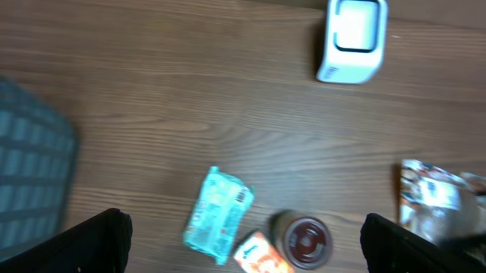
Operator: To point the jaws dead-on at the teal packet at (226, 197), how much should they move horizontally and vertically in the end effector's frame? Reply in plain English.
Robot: In the end effector's frame, pointing the fingers straight at the teal packet at (226, 197) calls for a shift of 2.6 cm left and 17.2 cm down.
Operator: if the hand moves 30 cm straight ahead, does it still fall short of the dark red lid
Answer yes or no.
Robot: No.
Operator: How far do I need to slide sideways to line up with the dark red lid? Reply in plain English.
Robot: The arm's lateral step to align the jaws with the dark red lid is 7.9 cm right.
